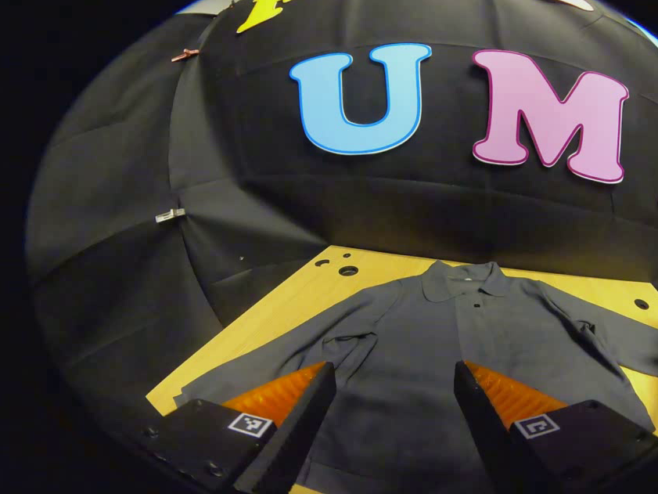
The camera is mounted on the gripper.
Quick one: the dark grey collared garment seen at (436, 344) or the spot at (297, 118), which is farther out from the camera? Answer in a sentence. The spot at (297, 118) is further away.
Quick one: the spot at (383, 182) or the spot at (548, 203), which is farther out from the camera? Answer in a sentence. The spot at (383, 182) is further away.
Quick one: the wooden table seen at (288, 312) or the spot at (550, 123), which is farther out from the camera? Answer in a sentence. The wooden table seen at (288, 312) is further away.
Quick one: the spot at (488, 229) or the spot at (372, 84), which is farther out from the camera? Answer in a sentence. The spot at (488, 229) is further away.
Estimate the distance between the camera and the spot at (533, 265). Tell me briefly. 48.2 centimetres, roughly.
